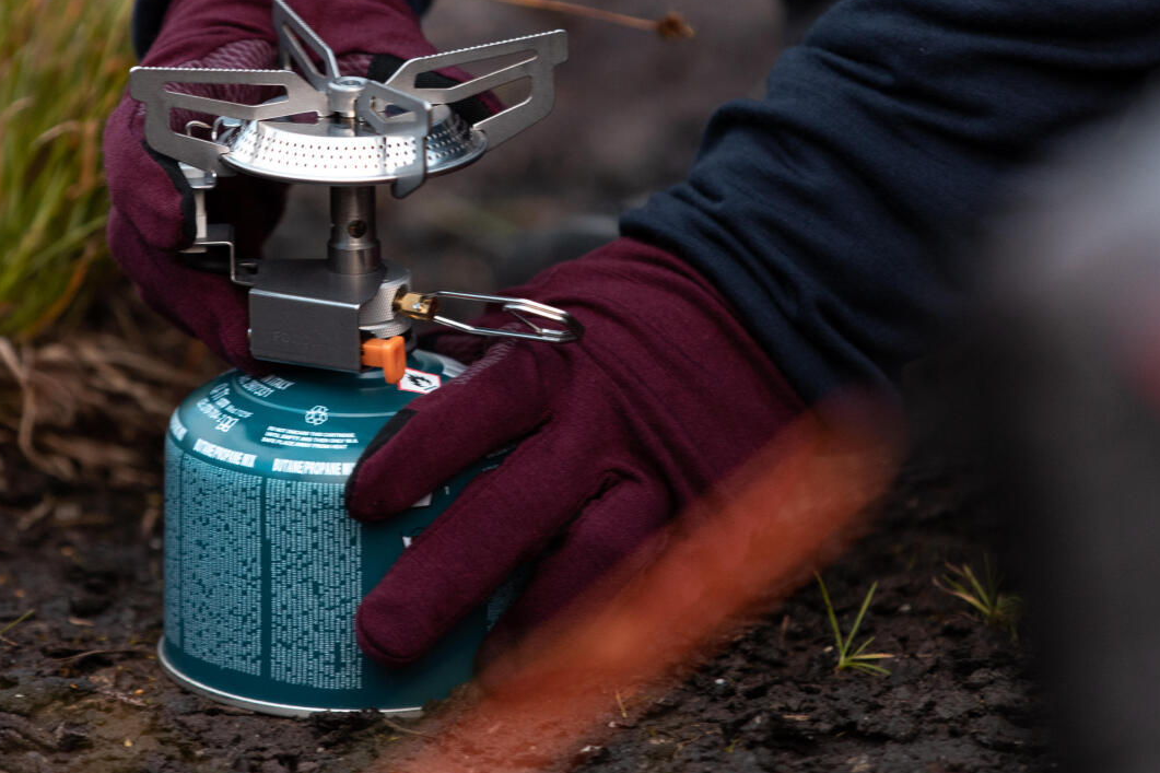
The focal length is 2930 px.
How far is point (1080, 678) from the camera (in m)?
0.725
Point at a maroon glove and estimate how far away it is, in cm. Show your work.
Location: (569, 445)
Edges: (361, 618), (726, 311)
Apparent size = √((726 - 361)² + (618 - 311)²) = 477 px
Real size ≈ 16.1 cm
Depth = focal length × real size / apparent size = 2930 × 16.1 / 477 = 98.9 cm
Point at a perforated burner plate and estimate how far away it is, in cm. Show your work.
Location: (344, 151)
Edges: (223, 157), (487, 148)
Apparent size = √((487 - 223)² + (157 - 148)²) = 264 px
Real size ≈ 8.5 cm
Depth = focal length × real size / apparent size = 2930 × 8.5 / 264 = 94.3 cm
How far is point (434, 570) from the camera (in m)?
0.948
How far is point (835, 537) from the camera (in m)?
1.110
